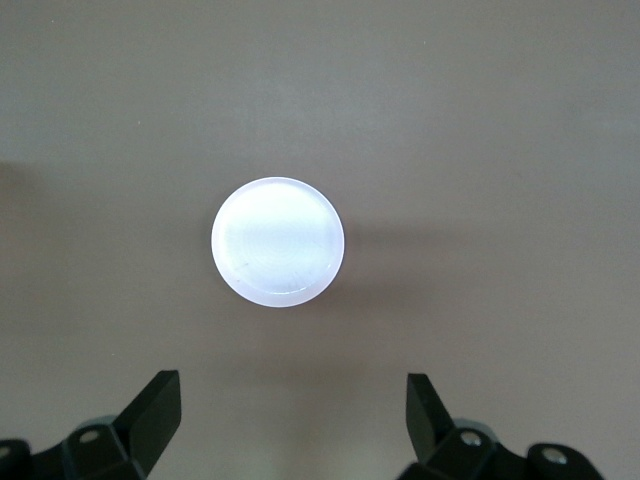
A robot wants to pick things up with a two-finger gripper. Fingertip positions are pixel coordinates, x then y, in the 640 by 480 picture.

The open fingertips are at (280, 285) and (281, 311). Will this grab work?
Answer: Yes

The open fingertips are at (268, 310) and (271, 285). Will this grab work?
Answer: Yes

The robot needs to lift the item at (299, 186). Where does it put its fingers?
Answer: [[286, 282], [291, 313]]

